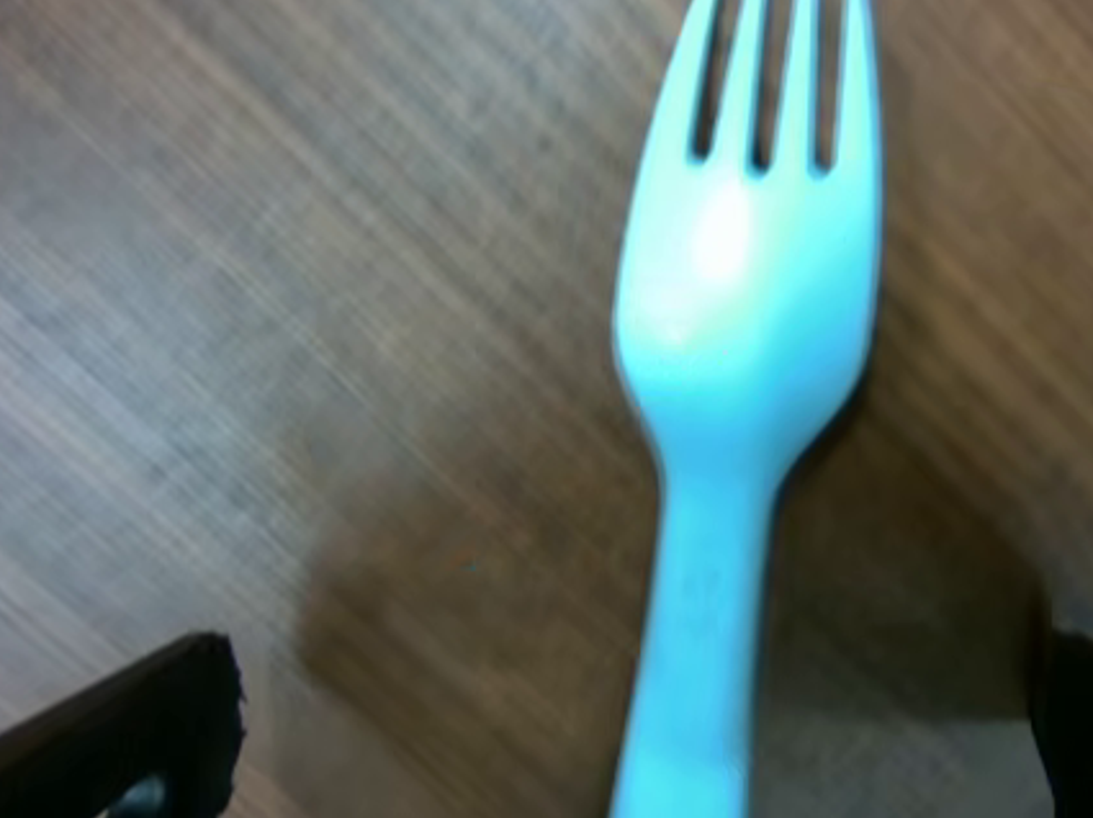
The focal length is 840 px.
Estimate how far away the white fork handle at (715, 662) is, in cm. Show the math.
Physical size ≈ 1.3 cm
Opposite edges: (642, 657), (755, 666)
Size in pixels = √((755 - 642)² + (666 - 657)²) = 113 px
Distance from the camera = focal length × physical size / size in pixels = 840 × 1.3 / 113 = 9.7 cm
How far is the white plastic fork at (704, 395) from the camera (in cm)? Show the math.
Physical size ≈ 2.2 cm
Opposite edges: (628, 389), (839, 406)
Size in pixels = √((839 - 628)² + (406 - 389)²) = 212 px
Distance from the camera = focal length × physical size / size in pixels = 840 × 2.2 / 212 = 8.7 cm
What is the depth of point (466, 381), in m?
0.100
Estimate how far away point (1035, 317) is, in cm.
9.2
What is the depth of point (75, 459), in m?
0.106
